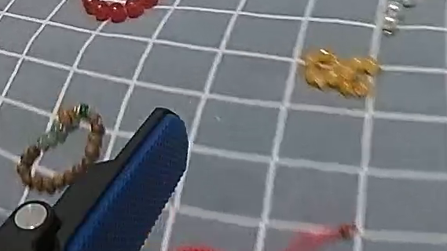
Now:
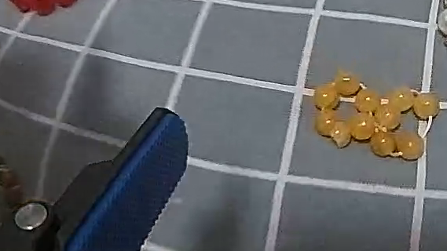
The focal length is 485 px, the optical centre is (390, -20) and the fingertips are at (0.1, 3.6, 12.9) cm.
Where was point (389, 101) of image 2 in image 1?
[350, 65]
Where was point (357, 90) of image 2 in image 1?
[330, 59]
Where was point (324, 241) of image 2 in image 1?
[308, 141]
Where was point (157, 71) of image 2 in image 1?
[204, 52]
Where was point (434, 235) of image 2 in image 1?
[378, 139]
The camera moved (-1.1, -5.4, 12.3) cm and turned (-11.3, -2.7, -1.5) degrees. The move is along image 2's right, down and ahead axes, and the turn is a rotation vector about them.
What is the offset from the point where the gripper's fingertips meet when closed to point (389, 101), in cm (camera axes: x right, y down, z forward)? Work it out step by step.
Match in image 1: (350, 65)
Lens distortion: small
Corrected for the turn = (350, 65) rotated by (11.3, 2.7, 1.5) degrees = (372, -32)
Parallax in y = -32 - 101 = -133 px
Pixels from centre = -32 - (-20) = -12 px
Depth = (focal length · move down - pixels from centre · move ahead) / parallax = (485 · (-5.4) - (-12) · 12.3) / (-133) = (-2619 - (-147.6)) / (-133) = -2471.4 / (-133) = 18.6 cm
Right of the camera = (x - centre x) · depth / focal length = (389 - 390) · 18.6 / 485 = 0.0 cm
Down from the camera = (y - centre y) · depth / focal length = (101 - (-20)) · 18.6 / 485 = 4.6 cm
Offset = (right, down, depth) - fingertips = (0.0, 4.6, 18.6) - (0.1, 3.6, 12.9) = (-0.1, 1.0, 5.7) cm
Is that point where the fingertips would close? no
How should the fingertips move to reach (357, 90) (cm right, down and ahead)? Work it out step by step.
Match in image 1: (330, 59)
Lens distortion: small
Corrected for the turn = (330, 59) rotated by (11.3, 2.7, 1.5) degrees = (353, -39)
Parallax in y = -39 - 90 = -129 px
Pixels from centre = -39 - (-20) = -19 px
Depth = (focal length · move down - pixels from centre · move ahead) / parallax = (485 · (-5.4) - (-19) · 12.3) / (-129) = (-2619 - (-233.7)) / (-129) = -2385.3 / (-129) = 18.5 cm
Right of the camera = (x - centre x) · depth / focal length = (357 - 390) · 18.5 / 485 = -1.3 cm
Down from the camera = (y - centre y) · depth / focal length = (90 - (-20)) · 18.5 / 485 = 4.2 cm
Offset = (right, down, depth) - fingertips = (-1.3, 4.2, 18.5) - (0.1, 3.6, 12.9) = (-1.4, 0.6, 5.6) cm
Is that point where the fingertips would close? no
